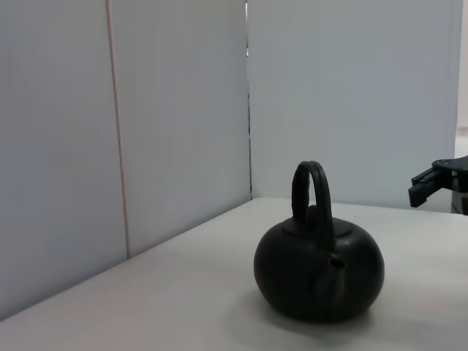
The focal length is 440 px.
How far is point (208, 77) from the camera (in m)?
0.81
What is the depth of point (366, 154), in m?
0.86
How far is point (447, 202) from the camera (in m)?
0.81
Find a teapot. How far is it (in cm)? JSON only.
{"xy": [319, 263], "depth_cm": 40.8}
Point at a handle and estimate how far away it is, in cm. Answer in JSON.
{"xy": [301, 182], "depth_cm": 47.9}
